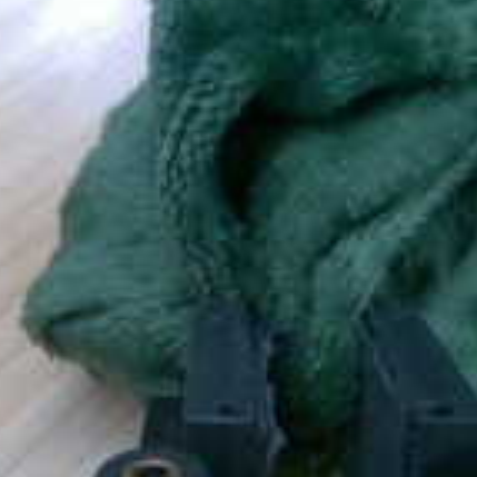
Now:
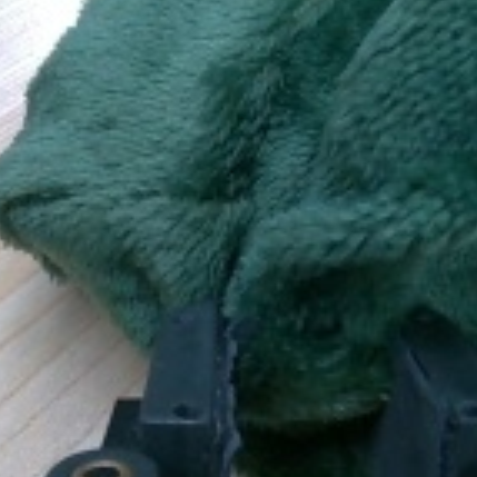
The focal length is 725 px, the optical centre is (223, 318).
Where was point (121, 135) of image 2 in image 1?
[150, 248]
